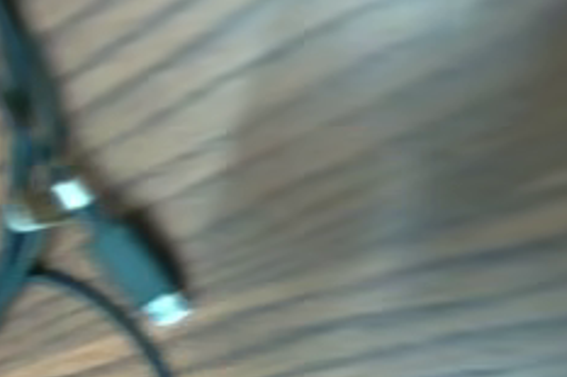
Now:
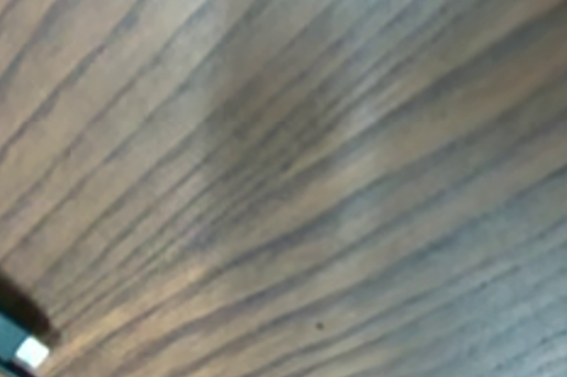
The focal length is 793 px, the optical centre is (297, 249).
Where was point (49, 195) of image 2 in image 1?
[245, 147]
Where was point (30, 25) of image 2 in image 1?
out of view
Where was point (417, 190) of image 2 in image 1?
out of view
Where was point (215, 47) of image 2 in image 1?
[497, 39]
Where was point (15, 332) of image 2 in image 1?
[156, 283]
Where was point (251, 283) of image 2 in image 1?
[438, 291]
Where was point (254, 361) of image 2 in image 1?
[407, 372]
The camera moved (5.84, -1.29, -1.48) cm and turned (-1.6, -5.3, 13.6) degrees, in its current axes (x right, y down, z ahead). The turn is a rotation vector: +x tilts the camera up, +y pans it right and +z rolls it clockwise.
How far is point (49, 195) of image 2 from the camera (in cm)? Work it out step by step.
Match in image 1: (245, 147)
Lens distortion: small
With the camera's turn undone = (245, 147) rotated by (1.6, 5.3, -13.6) degrees = (293, 131)
Disparity in x = 293 - 49 = 244 px
Pixels from centre = 293 - 297 = -4 px
Depth = (focal length × move right - pixels from centre × move ahead) / disparity = (793 × 5.84 - (-4) × (-1.48)) / 244 = (4631.12 - 5.92) / 244 = 4625.2 / 244 = 19.0 cm
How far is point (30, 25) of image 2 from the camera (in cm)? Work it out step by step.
Match in image 1: out of view, so can't triangulate
Depth by eye ≈ 17.1 cm
